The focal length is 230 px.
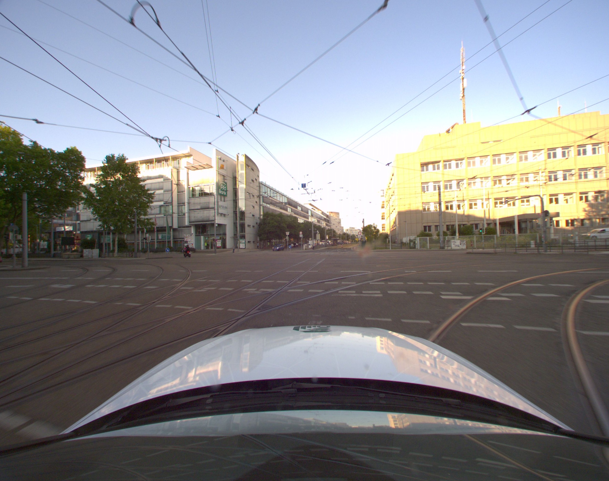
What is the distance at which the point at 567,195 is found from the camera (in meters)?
45.6

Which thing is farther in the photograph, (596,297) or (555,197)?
(555,197)

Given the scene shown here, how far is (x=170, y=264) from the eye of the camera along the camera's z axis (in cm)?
2097

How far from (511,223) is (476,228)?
643 centimetres

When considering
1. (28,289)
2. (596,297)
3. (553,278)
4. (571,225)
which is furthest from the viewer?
(571,225)

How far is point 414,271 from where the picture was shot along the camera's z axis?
1143cm

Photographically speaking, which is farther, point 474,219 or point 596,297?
point 474,219

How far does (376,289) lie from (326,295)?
77.4 inches

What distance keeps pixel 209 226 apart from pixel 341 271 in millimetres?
55360

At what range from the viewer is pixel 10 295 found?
7.99 metres

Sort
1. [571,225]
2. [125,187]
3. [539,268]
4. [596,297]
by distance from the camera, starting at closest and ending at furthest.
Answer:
[596,297], [539,268], [125,187], [571,225]

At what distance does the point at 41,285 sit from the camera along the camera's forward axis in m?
9.90

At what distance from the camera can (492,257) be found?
63.5 feet

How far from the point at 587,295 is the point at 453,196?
5230 centimetres

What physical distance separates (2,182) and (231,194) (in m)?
37.2

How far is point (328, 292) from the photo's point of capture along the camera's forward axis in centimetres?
712

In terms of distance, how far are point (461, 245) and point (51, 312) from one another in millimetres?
41445

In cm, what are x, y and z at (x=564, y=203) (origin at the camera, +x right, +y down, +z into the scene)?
(5121, -710, 4564)

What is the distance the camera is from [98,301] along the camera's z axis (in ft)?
22.2

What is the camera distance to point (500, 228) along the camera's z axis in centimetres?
4658

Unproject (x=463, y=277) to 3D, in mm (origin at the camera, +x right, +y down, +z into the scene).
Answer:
(6278, 1530, 9261)

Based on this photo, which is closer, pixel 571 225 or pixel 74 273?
pixel 74 273

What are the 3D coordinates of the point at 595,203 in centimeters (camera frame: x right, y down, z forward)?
(5577, -677, 4441)
